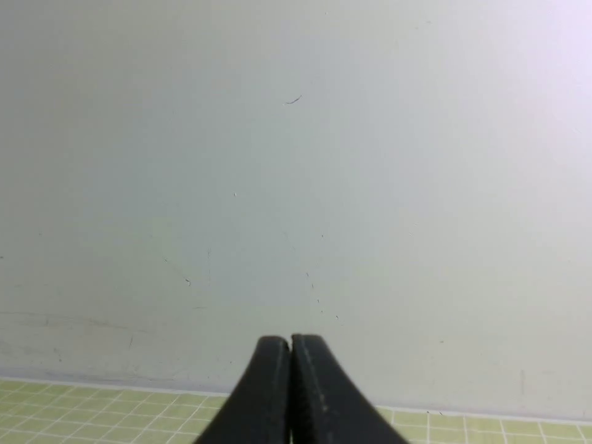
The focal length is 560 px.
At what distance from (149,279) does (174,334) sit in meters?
0.100

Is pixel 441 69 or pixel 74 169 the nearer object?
pixel 441 69

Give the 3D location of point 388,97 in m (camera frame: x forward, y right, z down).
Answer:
(0.777, 0.127, -0.171)

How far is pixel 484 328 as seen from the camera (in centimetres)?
79.3

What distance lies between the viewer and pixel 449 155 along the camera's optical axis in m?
0.771

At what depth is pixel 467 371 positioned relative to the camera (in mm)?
806

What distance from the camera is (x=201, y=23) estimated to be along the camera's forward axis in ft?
2.697

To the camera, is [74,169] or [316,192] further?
[74,169]

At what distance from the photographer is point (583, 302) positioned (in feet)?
2.490

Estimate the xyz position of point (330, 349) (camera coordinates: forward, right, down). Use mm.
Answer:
(851, 53, 195)

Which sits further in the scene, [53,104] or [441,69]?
[53,104]

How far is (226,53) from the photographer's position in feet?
2.692

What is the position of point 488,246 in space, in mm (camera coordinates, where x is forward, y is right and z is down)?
(777, 262, 34)

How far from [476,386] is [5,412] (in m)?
0.708

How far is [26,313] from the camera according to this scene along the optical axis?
38.35 inches

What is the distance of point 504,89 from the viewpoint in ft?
2.444

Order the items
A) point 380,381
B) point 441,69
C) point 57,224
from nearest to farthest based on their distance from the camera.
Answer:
point 441,69
point 380,381
point 57,224

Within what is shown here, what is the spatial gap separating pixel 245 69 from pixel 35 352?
2.043ft

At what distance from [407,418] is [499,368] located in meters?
0.146

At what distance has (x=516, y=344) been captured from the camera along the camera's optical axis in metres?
0.786

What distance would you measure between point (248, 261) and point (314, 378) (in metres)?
0.772

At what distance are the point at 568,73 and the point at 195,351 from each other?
0.671m

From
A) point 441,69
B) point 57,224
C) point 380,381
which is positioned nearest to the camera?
point 441,69
